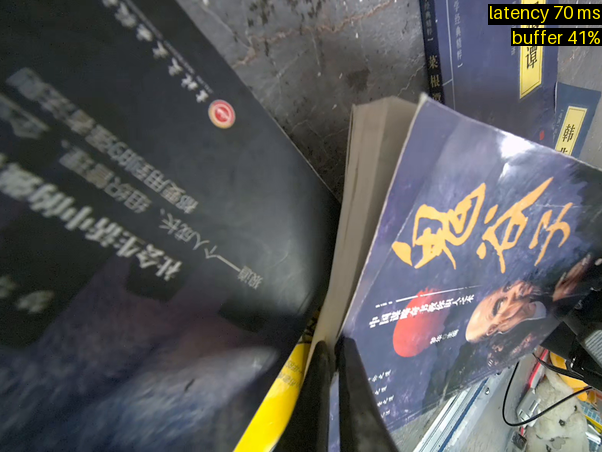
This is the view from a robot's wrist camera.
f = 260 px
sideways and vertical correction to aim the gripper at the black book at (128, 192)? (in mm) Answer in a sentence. Correction is 42 mm to the left and 67 mm up.
